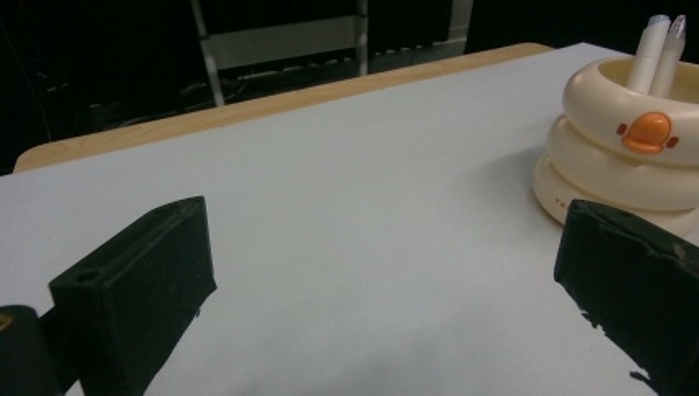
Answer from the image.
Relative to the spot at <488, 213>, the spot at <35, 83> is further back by 86.8 cm.
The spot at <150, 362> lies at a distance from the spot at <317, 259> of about 16.9 cm.
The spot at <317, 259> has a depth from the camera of 23.4 cm.
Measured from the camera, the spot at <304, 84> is 205.4 cm away.
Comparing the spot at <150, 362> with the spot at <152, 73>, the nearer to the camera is the spot at <150, 362>.
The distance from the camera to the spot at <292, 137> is 35.8 cm.
